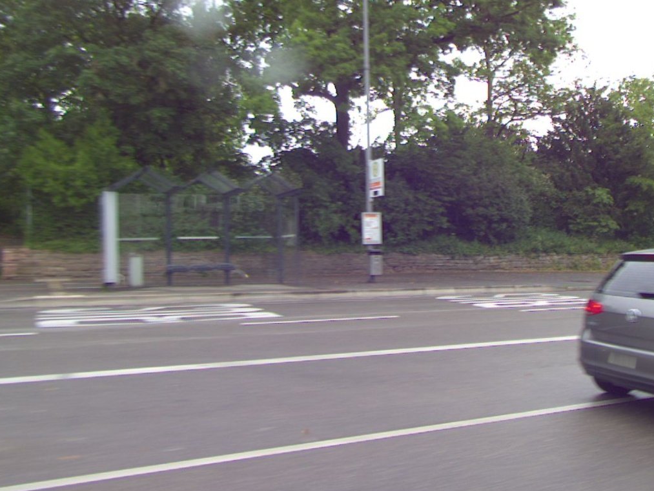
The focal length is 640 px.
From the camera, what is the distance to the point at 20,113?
66.0 ft

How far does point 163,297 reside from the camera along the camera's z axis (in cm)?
1377

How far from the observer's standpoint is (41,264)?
1990 cm

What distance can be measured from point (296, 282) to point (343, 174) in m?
9.43

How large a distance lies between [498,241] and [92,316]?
63.5 feet

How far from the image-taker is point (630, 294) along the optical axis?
414cm

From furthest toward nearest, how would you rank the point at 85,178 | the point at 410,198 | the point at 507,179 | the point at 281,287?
the point at 507,179
the point at 410,198
the point at 85,178
the point at 281,287

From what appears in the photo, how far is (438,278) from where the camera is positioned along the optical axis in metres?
19.2

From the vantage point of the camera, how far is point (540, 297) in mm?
4519

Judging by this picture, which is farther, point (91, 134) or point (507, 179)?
point (507, 179)

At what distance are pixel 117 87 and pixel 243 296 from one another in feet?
30.9

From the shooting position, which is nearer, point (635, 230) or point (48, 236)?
point (48, 236)

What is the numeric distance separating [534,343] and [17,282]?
16.1m

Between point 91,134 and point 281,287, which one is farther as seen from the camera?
point 91,134

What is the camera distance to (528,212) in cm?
2912

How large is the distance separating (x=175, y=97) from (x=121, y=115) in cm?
432

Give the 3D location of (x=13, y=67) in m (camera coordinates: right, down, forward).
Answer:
(-9.59, -5.27, 20.65)

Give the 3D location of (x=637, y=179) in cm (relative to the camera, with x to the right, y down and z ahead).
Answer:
(1460, -294, 2851)

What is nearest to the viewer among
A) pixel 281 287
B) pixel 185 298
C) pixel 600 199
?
pixel 185 298

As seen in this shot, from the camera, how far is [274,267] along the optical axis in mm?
22476

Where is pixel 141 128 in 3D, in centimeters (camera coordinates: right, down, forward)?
(-629, -385, 2246)

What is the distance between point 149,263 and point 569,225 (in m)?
19.0

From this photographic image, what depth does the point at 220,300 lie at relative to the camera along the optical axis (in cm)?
1413
